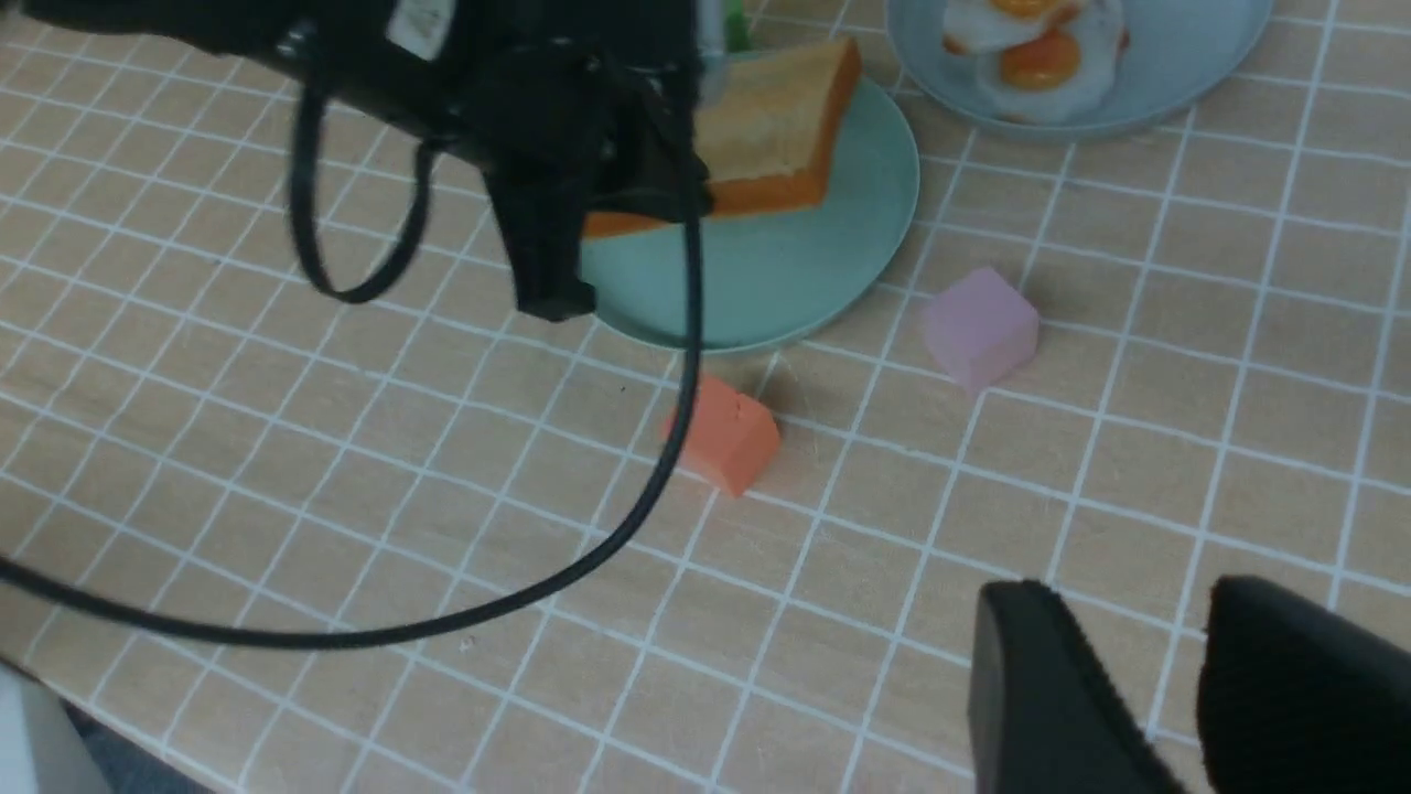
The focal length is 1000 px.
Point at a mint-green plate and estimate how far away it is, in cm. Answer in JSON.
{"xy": [795, 266], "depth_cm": 48.9}
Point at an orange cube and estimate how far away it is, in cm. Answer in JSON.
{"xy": [722, 433], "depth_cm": 41.9}
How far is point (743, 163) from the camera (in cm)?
42.9
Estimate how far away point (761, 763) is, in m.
0.39
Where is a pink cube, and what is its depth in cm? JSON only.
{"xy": [979, 324], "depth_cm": 41.5}
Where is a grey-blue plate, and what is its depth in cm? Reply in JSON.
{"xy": [1189, 67], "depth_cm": 48.6}
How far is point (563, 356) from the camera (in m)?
0.50
